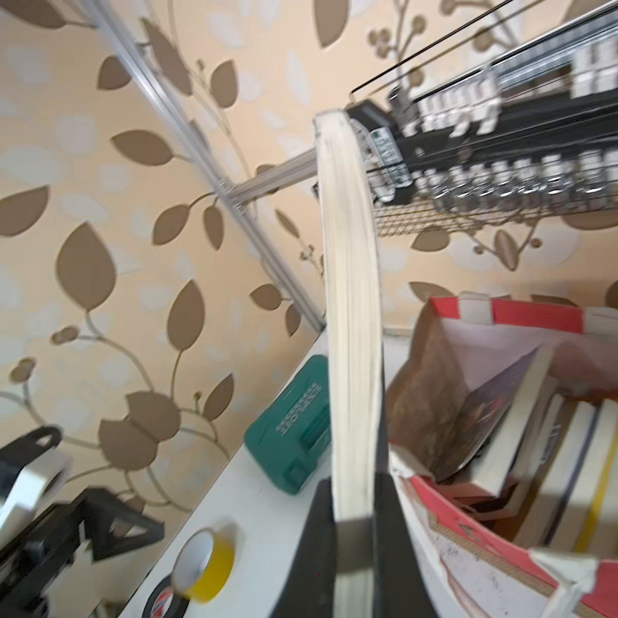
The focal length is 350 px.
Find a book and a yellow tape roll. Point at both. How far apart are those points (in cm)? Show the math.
Book: at (479, 479), depth ≈ 31.5 cm
Yellow tape roll: at (205, 561), depth ≈ 61.7 cm
Gap in the image plane ≈ 46.7 cm
Depth gap = 61.7 - 31.5 = 30.2 cm
Distance = sqrt(gap in the image plane^2 + depth gap^2) = sqrt(46.7^2 + 30.2^2) = 55.6 cm
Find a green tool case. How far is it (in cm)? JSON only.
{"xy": [287, 439], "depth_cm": 69.2}
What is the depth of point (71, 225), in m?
0.675
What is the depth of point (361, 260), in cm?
7.5
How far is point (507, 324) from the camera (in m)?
0.389
